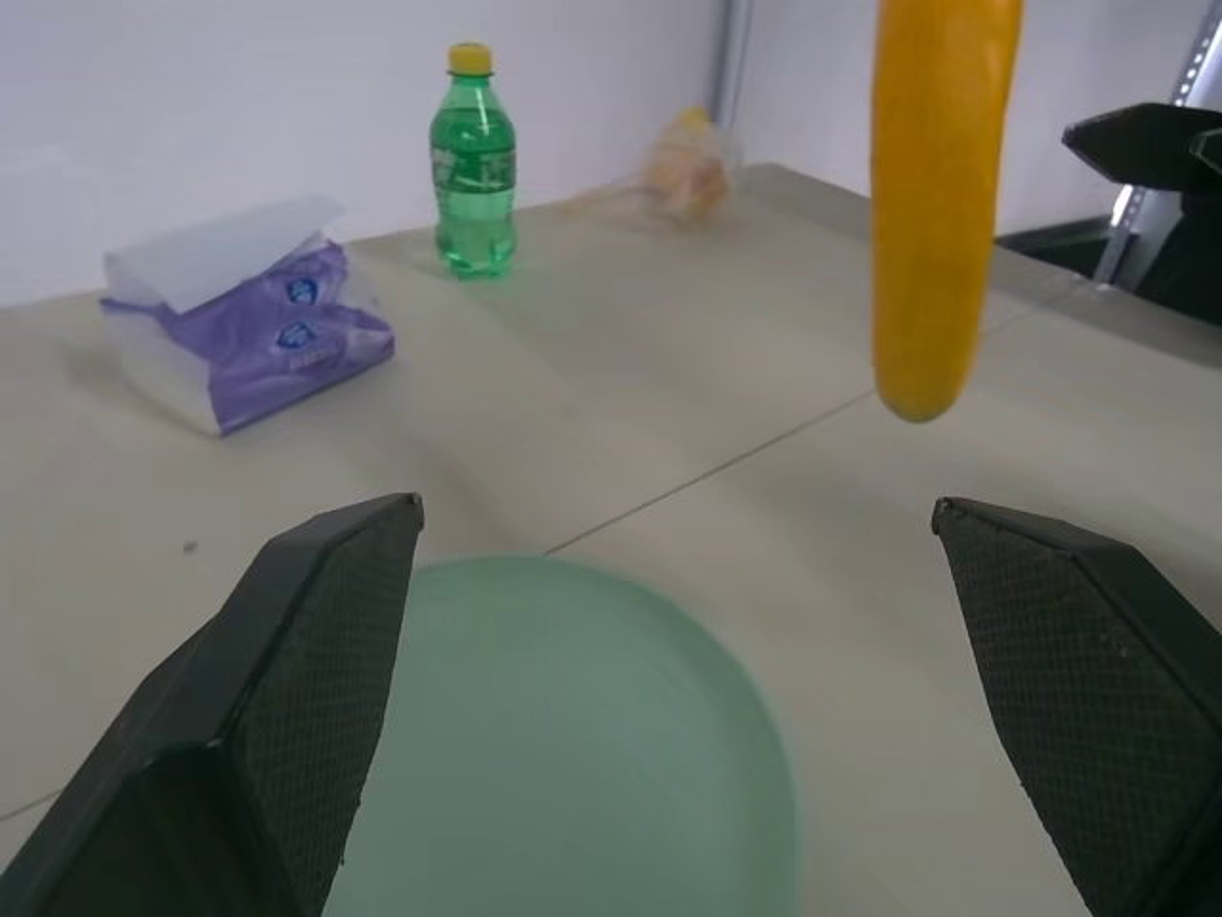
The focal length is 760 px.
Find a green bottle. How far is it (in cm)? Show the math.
Pixel: (472, 132)
Opposite edges: (472, 44), (472, 276)
Size in the image = 276 − 44 = 232 px
Physical size ≈ 15.8 cm
Distance = focal length × physical size ÷ size in the image = 760 × 15.8 ÷ 232 = 51.8 cm
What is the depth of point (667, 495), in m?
0.386
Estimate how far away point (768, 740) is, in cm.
25.7
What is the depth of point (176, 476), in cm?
37.2
